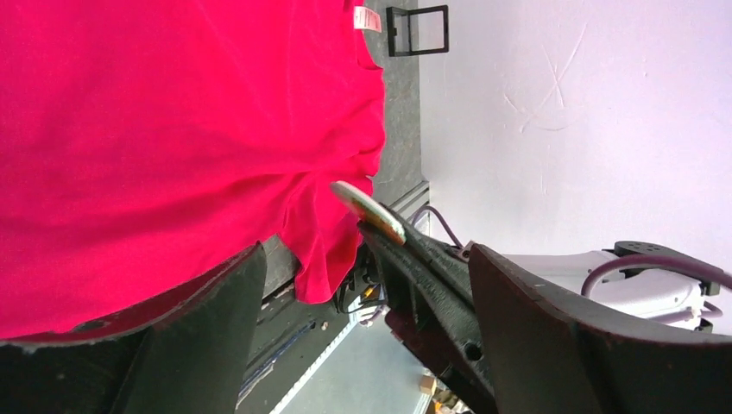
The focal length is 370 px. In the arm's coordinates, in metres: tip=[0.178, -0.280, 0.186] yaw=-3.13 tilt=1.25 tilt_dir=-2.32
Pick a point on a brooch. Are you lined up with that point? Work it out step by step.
Brooch: pixel (367, 211)
Spot straight below the gripper: (110, 225)
Gap right in the image ≈ 0.021 m
Gap up in the image ≈ 0.014 m
Image right, in the arm's axes = (cos(yaw), sin(yaw)) = (cos(-3.13), sin(-3.13)) = (-1.000, -0.012)
Image up, in the arm's axes = (-sin(yaw), cos(yaw)) = (0.012, -1.000)
Move = gap right × image right + gap up × image up = 0.021 × (-1.000, -0.012) + 0.014 × (0.012, -1.000) = (-0.021, -0.014) m
New position = tip + move = (0.178, -0.280) + (-0.021, -0.014) = (0.157, -0.294) m
Length of the move = √((-0.021)² + (-0.014)²) = 0.025 m
Lined up (within 0.02 m)? 0.025 ≥ 0.02, so no
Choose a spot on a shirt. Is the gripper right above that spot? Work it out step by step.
Shirt: pixel (173, 130)
Spot straight below the gripper: (110, 225)
Gap right in the image ≈ 0.045 m
Gap up in the image ≈ 0.059 m
Image right, in the arm's axes = (cos(yaw), sin(yaw)) = (cos(-3.13), sin(-3.13)) = (-1.000, -0.012)
Image up, in the arm's axes = (-sin(yaw), cos(yaw)) = (0.012, -1.000)
Move = gap right × image right + gap up × image up = 0.045 × (-1.000, -0.012) + 0.059 × (0.012, -1.000) = (-0.044, -0.060) m
New position = tip + move = (0.178, -0.280) + (-0.044, -0.060) = (0.134, -0.340) m
Length of the move = √((-0.044)² + (-0.060)²) = 0.074 m
Lined up (within 0.02 m)? 0.074 ≥ 0.02, so no
